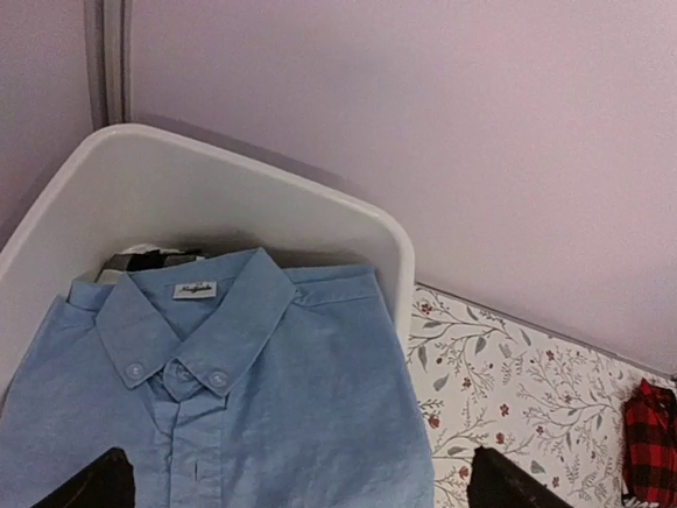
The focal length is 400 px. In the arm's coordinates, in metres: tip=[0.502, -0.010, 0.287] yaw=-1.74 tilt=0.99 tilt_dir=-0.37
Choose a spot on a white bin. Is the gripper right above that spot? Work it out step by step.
White bin: pixel (136, 183)
Spot straight below the gripper: (237, 476)
Error right in the picture: about -0.100 m
Error up in the picture: about 0.226 m
Picture right, in the arm's axes = (cos(yaw), sin(yaw)) = (cos(-1.74), sin(-1.74)) = (-0.168, -0.986)
Picture up, in the arm's axes = (-sin(yaw), cos(yaw)) = (0.986, -0.168)
Move = error right * picture right + error up * picture up = -0.100 * (-0.168, -0.986) + 0.226 * (0.986, -0.168) = (0.240, 0.061) m
New position = tip + move = (0.502, -0.010) + (0.240, 0.061) = (0.742, 0.051) m
Distance to move = sqrt(0.240^2 + 0.061^2) = 0.248 m
Lined up (within 0.02 m)? 0.248 >= 0.02, so no
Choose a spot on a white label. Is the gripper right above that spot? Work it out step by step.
White label: pixel (202, 290)
Spot straight below the gripper: (237, 476)
Error right in the picture: about -0.028 m
Error up in the picture: about 0.135 m
Picture right, in the arm's axes = (cos(yaw), sin(yaw)) = (cos(-1.74), sin(-1.74)) = (-0.168, -0.986)
Picture up, in the arm's axes = (-sin(yaw), cos(yaw)) = (0.986, -0.168)
Move = error right * picture right + error up * picture up = -0.028 * (-0.168, -0.986) + 0.135 * (0.986, -0.168) = (0.138, 0.005) m
New position = tip + move = (0.502, -0.010) + (0.138, 0.005) = (0.640, -0.005) m
Distance to move = sqrt(0.138^2 + 0.005^2) = 0.138 m
Lined up (within 0.02 m)? 0.138 >= 0.02, so no
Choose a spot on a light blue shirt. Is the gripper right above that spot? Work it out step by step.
Light blue shirt: pixel (255, 399)
Spot straight below the gripper: (237, 476)
Error right in the picture: about 0.012 m
Error up in the picture: about 0.050 m
Picture right, in the arm's axes = (cos(yaw), sin(yaw)) = (cos(-1.74), sin(-1.74)) = (-0.168, -0.986)
Picture up, in the arm's axes = (-sin(yaw), cos(yaw)) = (0.986, -0.168)
Move = error right * picture right + error up * picture up = 0.012 * (-0.168, -0.986) + 0.050 * (0.986, -0.168) = (0.047, -0.020) m
New position = tip + move = (0.502, -0.010) + (0.047, -0.020) = (0.549, -0.030) m
Distance to move = sqrt(0.047^2 + (-0.020)^2) = 0.051 m
Lined up (within 0.02 m)? 0.051 >= 0.02, so no
